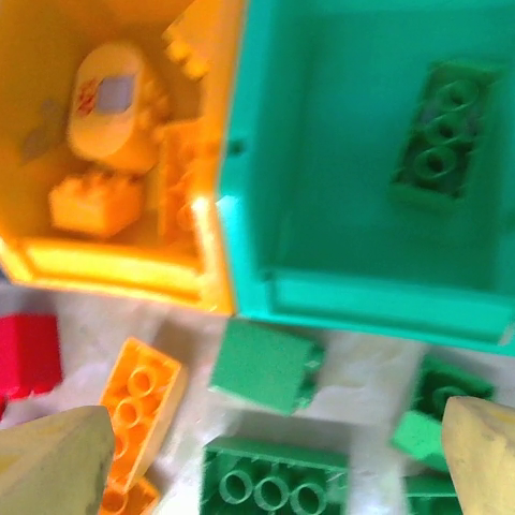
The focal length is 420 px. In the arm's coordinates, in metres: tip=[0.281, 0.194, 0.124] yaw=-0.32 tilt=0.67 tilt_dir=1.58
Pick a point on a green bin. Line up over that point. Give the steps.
Green bin: at (373, 295)
Where the gripper would land: (334, 377)
Gap right in the picture ≈ 0.022 m
Gap up in the picture ≈ 0.033 m
Picture right, in the arm's axes = (cos(yaw), sin(yaw)) = (cos(-0.32), sin(-0.32)) = (0.949, -0.315)
Picture up, in the arm's axes = (-sin(yaw), cos(yaw)) = (0.315, 0.949)
Move = gap right · picture right + gap up · picture up = 0.022 · (0.949, -0.315) + 0.033 · (0.315, 0.949) = (0.031, 0.024) m
Target = tip + move = (0.281, 0.194) + (0.031, 0.024) = (0.312, 0.218) m
Distance to move = √(0.031² + 0.024²) = 0.039 m
Lined up already (within 0.02 m)? 0.039 ≥ 0.02, so no
